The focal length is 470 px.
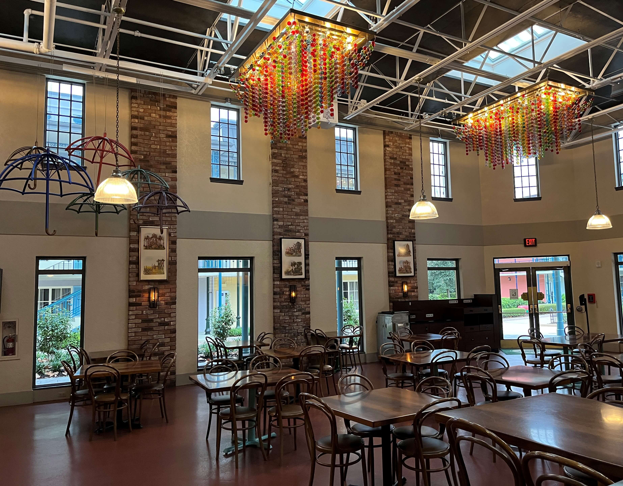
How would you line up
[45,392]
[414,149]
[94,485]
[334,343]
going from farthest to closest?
1. [414,149]
2. [334,343]
3. [45,392]
4. [94,485]

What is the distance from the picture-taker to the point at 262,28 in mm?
8336

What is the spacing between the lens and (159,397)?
660 cm

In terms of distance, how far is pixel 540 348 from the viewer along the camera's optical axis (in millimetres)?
7973

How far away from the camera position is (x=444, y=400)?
3785mm

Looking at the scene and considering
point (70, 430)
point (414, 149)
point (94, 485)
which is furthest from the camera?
point (414, 149)

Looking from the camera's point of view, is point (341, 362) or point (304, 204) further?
point (304, 204)

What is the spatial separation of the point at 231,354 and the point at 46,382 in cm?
337

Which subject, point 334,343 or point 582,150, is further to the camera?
point 582,150

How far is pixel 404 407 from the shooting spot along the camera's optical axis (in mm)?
3908

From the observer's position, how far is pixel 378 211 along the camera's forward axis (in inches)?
460

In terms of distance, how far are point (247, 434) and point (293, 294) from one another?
474 centimetres

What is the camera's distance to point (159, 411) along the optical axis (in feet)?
23.3

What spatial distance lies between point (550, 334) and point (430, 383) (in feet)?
24.8

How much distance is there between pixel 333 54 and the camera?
5.25 meters

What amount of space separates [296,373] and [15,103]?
6885 mm

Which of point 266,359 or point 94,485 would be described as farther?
point 266,359

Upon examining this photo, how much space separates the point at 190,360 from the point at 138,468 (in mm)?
4459

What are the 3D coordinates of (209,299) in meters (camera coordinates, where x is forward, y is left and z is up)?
(9.68, 2.10, -1.17)

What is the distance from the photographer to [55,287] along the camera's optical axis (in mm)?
8352

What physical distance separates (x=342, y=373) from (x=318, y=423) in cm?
251

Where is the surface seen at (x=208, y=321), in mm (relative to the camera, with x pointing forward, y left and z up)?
(9625, 2113, -1594)

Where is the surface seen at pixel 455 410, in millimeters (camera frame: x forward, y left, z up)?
(3480, -1061, -1236)
